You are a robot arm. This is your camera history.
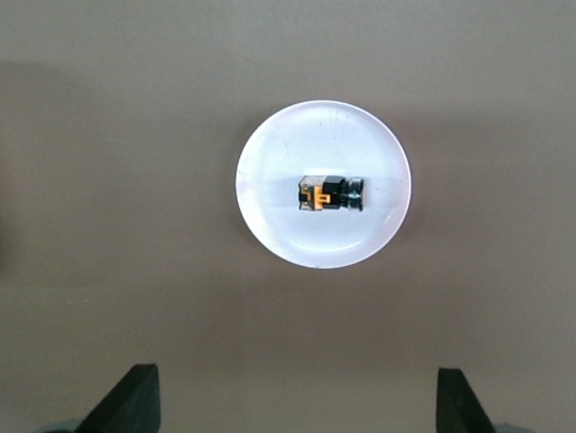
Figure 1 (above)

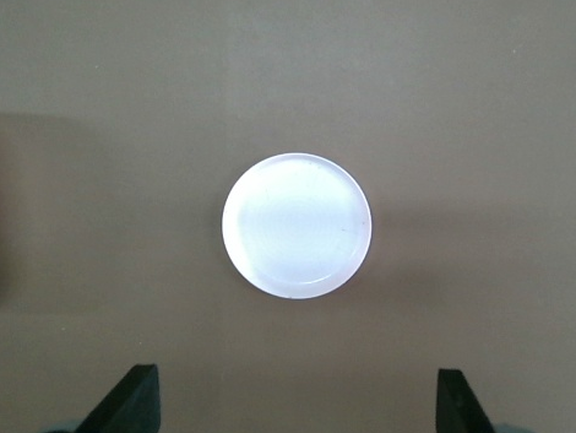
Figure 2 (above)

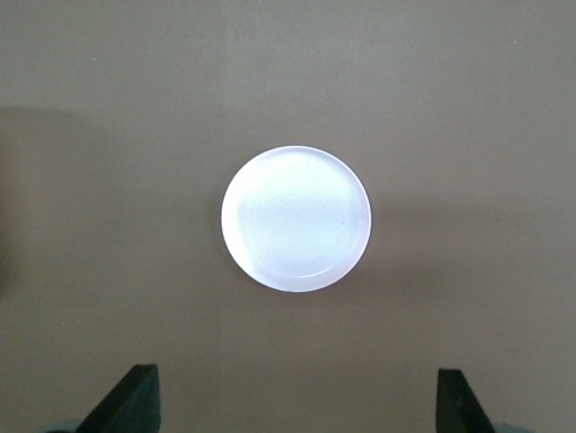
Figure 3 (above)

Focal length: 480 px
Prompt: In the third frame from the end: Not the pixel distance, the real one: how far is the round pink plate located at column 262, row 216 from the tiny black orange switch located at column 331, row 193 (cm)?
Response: 9.3 cm

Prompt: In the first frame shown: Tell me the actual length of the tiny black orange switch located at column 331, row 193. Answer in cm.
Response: It's 6.4 cm long.

